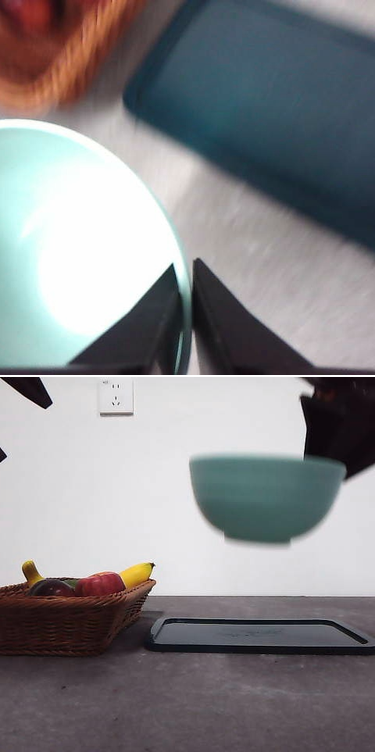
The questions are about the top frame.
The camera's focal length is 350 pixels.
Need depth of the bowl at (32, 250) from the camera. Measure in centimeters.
The bowl at (32, 250) sits about 16.4 centimeters away.
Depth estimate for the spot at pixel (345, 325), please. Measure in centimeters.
Its depth is about 24.1 centimeters.
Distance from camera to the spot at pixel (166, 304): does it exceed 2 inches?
yes
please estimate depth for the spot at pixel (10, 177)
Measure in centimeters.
It's 14.7 centimeters away.
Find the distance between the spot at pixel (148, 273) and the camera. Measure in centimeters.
Somewhere near 15.0 centimeters.
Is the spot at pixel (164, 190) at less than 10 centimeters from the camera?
no
